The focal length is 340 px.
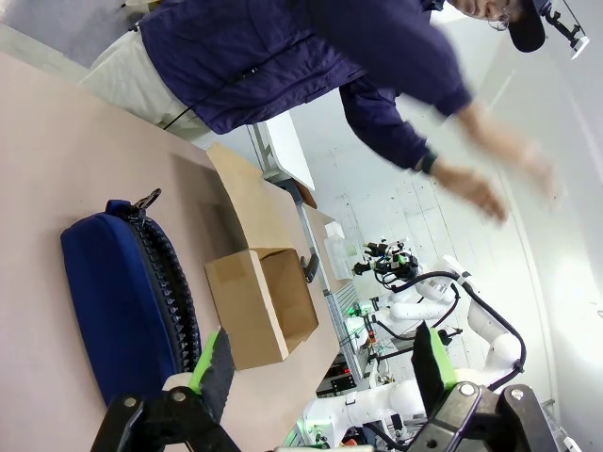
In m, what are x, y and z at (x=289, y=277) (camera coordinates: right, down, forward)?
(-0.026, 0.101, 0.741)

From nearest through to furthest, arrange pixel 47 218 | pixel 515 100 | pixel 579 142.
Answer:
pixel 47 218
pixel 579 142
pixel 515 100

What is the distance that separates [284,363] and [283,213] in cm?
50.1

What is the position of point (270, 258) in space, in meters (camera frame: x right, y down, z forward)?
(-0.068, 0.061, 0.755)

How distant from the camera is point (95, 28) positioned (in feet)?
4.571

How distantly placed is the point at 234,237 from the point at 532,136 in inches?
108.78

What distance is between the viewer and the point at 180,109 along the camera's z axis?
63.1 centimetres

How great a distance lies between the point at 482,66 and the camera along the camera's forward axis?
2.475 meters

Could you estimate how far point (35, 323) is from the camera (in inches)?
9.06

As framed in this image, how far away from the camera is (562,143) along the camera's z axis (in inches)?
76.56

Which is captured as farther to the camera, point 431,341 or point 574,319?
point 574,319

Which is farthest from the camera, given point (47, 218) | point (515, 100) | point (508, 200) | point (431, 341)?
point (508, 200)

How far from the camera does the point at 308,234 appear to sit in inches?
79.92

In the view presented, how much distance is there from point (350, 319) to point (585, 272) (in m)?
1.996

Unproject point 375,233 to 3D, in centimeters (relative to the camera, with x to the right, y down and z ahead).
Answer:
(78.1, 2.0, 356.7)

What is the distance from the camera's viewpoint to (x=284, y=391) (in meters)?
0.645

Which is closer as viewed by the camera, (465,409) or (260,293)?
(465,409)

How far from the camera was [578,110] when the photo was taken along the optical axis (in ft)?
5.296

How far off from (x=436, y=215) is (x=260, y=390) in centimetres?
323.6

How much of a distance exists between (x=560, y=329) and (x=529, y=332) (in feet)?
1.407

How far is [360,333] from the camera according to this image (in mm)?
2066

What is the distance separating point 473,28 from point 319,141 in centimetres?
178.3

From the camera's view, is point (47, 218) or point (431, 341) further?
point (47, 218)
